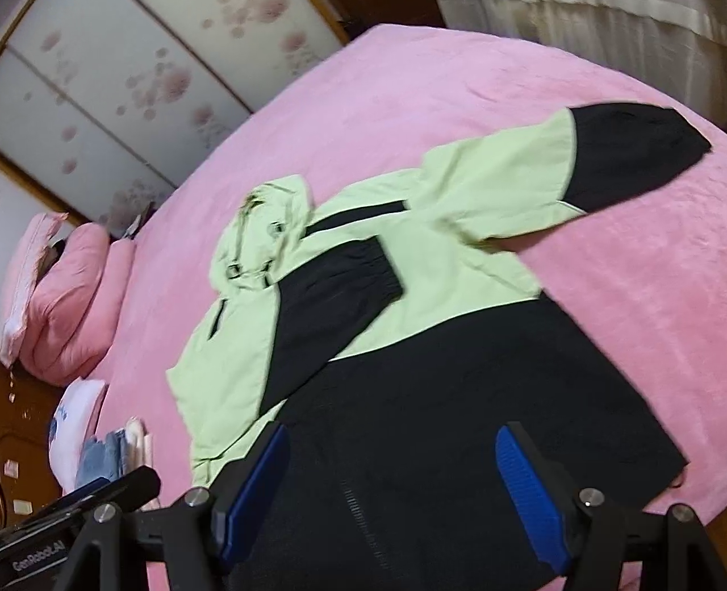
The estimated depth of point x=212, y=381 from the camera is 543 mm.
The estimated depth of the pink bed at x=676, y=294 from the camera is 244 mm.
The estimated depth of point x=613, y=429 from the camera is 227 mm.
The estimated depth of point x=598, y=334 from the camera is 277 mm.
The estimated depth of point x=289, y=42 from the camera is 1651 mm.
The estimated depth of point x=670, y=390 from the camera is 213 mm.
